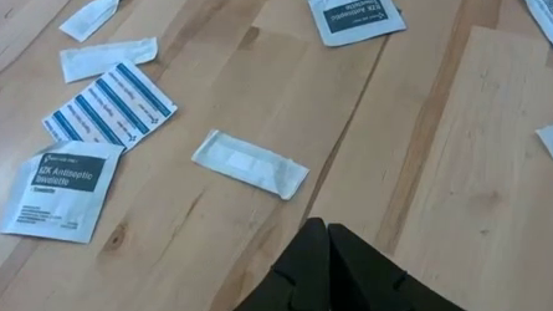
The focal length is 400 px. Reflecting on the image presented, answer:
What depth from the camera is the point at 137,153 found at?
225 millimetres

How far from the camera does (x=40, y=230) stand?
0.208m

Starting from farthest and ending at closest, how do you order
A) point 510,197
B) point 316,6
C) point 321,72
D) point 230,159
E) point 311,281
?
point 316,6
point 321,72
point 230,159
point 510,197
point 311,281

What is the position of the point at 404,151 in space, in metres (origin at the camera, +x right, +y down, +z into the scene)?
(0.065, -0.002, 0.202)

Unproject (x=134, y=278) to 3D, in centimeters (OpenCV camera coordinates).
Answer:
(-6.6, 5.7, 18.9)

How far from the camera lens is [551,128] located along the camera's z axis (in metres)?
0.196

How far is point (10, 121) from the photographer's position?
0.251m

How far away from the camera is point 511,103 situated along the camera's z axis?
0.680 ft

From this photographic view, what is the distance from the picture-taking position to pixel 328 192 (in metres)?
0.197

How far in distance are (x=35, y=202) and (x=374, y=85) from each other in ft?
0.635

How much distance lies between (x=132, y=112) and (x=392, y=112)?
14.8 centimetres

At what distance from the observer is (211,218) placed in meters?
0.199

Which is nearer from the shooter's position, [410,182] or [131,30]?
[410,182]

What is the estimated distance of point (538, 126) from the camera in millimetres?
198

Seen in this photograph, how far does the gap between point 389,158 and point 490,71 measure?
80mm

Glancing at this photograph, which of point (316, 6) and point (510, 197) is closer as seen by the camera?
point (510, 197)

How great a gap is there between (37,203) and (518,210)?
239mm

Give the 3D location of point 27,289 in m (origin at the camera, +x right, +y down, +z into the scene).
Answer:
(-0.118, 0.064, 0.194)

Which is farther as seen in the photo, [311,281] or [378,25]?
[378,25]

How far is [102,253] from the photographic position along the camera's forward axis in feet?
0.650

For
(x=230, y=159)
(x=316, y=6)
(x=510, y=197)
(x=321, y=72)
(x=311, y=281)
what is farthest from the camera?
(x=316, y=6)

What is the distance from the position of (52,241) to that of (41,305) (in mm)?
31

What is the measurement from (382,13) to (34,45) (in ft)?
0.770
